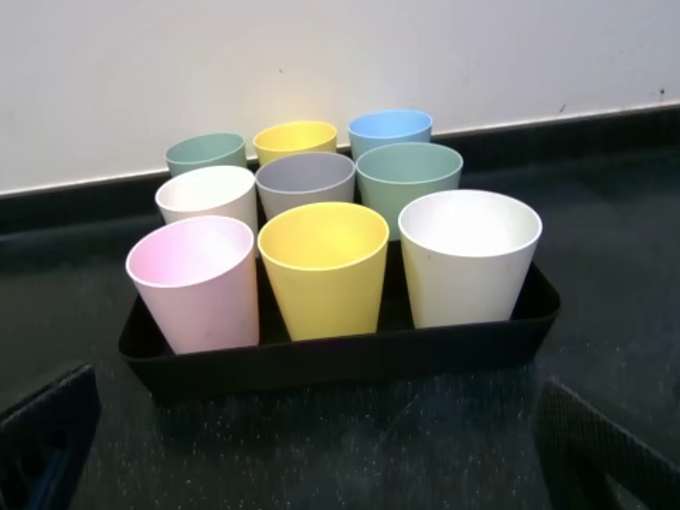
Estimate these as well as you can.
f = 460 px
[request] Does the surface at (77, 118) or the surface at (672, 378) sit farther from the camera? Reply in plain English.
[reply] It would be the surface at (77, 118).
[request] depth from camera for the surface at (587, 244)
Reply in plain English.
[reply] Somewhere near 15.4 inches.
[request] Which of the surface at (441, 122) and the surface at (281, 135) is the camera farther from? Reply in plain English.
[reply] My answer is the surface at (441, 122).
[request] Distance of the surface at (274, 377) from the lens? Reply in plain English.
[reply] About 10.7 inches.
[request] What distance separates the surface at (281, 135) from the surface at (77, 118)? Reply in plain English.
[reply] Best guess: 8.2 inches.
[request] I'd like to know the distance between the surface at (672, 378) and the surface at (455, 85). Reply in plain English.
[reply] Close to 12.3 inches.
